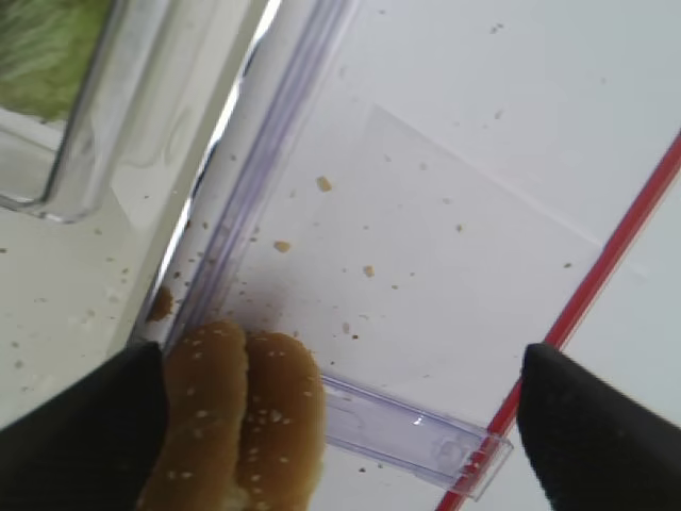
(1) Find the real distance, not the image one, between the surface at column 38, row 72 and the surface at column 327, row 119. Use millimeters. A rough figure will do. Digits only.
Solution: 103
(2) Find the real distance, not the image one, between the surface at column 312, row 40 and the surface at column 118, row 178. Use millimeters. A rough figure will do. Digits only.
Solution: 95
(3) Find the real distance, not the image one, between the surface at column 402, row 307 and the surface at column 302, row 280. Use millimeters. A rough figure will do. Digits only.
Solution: 49
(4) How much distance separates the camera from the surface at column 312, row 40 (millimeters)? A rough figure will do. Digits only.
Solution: 203
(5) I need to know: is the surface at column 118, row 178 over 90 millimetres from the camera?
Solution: Yep.
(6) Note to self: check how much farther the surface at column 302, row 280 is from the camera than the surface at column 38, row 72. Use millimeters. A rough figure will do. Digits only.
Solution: 60
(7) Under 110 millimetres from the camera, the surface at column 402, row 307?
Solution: Nope.
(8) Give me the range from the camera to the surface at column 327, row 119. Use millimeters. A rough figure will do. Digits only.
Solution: 213
